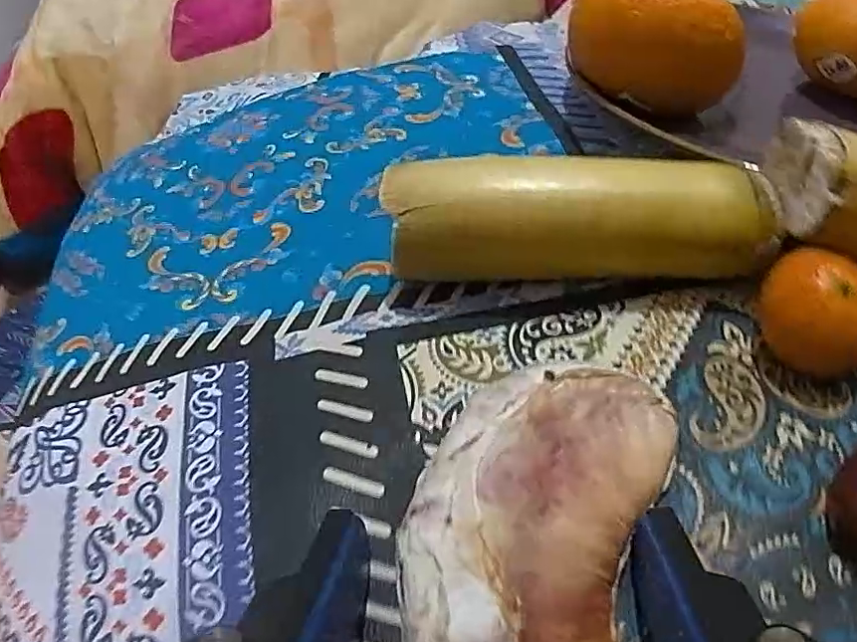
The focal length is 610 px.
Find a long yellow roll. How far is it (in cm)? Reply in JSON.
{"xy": [470, 219], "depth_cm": 15.1}
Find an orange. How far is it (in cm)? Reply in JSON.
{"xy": [658, 39], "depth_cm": 17.7}
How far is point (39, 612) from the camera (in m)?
0.11
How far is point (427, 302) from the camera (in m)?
0.17
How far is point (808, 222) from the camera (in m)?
0.14
